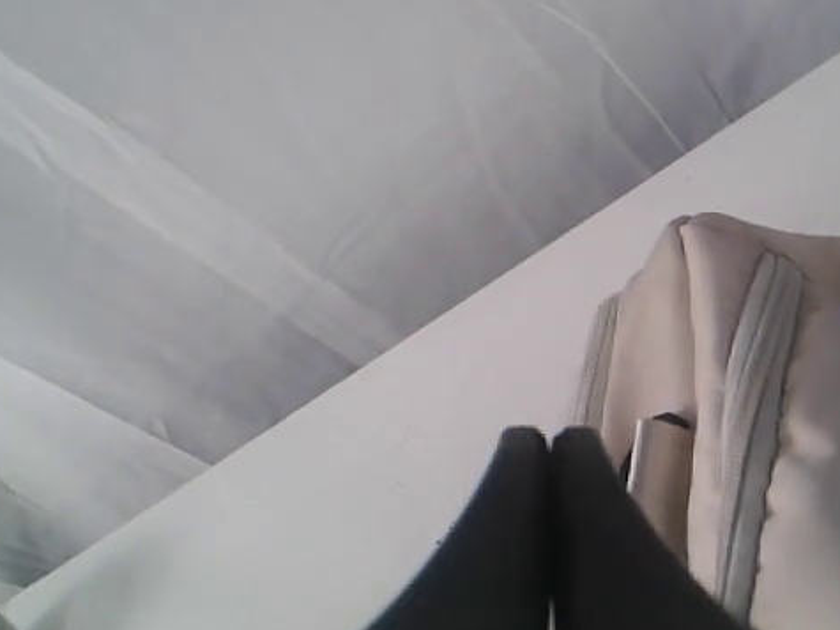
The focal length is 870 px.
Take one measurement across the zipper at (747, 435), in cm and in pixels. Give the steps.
Real size: about 1.5 cm
Edge pixels: (721, 431), (777, 440)
Apparent size = sqrt((777 - 721)^2 + (440 - 431)^2) = 57 px
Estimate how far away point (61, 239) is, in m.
0.726
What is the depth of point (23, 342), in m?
0.783
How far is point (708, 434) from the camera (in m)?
0.240
